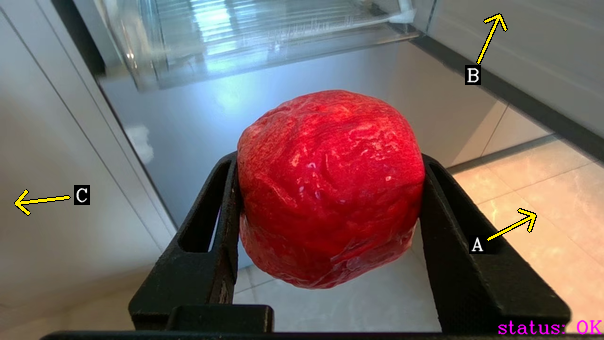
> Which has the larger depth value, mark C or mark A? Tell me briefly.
Looks like mark A.
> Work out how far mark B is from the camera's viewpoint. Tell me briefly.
39.4 cm or so.
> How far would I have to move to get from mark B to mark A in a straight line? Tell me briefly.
About 118.4 cm apart.
